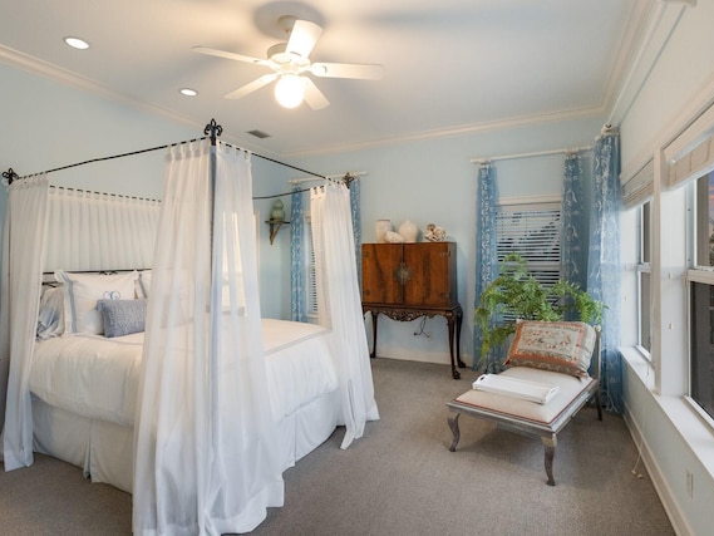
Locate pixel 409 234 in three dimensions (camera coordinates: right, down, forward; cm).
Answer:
(64, -42, 518)

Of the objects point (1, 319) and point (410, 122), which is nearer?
point (1, 319)

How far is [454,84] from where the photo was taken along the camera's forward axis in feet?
12.5

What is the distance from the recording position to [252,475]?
2.16m

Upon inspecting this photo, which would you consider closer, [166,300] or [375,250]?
[166,300]

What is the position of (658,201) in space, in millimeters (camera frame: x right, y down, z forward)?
(1835, -406, 2628)

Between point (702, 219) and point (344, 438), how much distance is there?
2640mm

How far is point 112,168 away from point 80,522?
298 cm

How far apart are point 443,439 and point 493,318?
2045mm

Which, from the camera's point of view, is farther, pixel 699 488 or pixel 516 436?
pixel 516 436

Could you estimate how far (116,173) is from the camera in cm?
388

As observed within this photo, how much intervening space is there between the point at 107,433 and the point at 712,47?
11.9 feet

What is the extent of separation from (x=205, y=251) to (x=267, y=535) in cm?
144

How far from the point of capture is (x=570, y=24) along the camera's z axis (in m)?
2.85

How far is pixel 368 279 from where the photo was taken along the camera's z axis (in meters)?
5.18

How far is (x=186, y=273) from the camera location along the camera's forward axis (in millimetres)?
2069

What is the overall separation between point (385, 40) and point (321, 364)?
237 cm

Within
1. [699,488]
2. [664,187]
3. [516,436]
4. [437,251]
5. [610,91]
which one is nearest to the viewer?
[699,488]

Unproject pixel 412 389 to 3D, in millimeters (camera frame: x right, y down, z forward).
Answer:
(558, 1245, 4293)

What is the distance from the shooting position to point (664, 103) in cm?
251

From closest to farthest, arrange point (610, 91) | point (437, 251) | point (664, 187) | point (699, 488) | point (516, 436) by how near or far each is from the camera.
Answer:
point (699, 488) → point (664, 187) → point (516, 436) → point (610, 91) → point (437, 251)

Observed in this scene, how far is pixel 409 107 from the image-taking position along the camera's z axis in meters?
4.35

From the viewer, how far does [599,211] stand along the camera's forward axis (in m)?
3.89
